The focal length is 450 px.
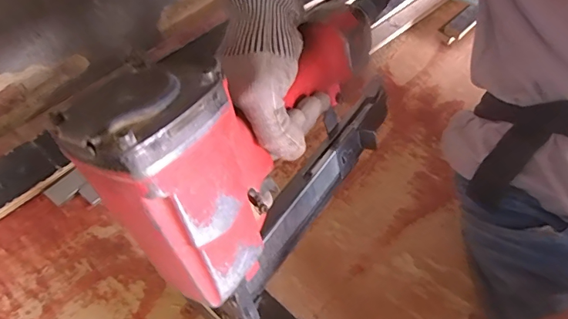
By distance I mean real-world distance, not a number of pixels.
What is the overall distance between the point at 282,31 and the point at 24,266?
37.1cm

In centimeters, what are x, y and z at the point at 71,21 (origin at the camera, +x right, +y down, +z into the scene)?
(-27.8, -18.1, 60.0)

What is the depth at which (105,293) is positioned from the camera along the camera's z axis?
466 millimetres

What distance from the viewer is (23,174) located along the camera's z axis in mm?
532

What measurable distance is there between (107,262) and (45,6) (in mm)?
325

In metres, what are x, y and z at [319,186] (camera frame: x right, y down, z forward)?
(0.036, 0.027, 0.454)

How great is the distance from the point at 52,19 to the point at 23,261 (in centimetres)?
30.0

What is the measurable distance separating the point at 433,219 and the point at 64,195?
43.1cm

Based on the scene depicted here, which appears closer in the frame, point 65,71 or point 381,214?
point 381,214

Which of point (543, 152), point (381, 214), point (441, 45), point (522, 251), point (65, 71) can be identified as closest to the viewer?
point (543, 152)

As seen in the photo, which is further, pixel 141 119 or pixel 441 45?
pixel 441 45

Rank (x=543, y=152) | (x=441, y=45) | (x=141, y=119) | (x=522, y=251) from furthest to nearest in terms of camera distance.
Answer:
(x=441, y=45)
(x=522, y=251)
(x=543, y=152)
(x=141, y=119)

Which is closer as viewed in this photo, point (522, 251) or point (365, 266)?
point (522, 251)

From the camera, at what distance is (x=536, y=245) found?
40.1 centimetres

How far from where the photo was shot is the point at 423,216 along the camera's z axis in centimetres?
52.8

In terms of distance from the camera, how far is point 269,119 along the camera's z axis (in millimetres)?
311

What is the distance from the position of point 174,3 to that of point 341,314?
1.763ft

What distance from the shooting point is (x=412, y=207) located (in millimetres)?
536

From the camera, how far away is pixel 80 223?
514mm

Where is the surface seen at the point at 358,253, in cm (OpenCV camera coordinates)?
(8.3, 10.5, 49.8)

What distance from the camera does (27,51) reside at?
57.9 cm

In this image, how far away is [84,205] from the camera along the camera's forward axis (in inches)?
20.71

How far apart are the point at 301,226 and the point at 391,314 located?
0.420 ft
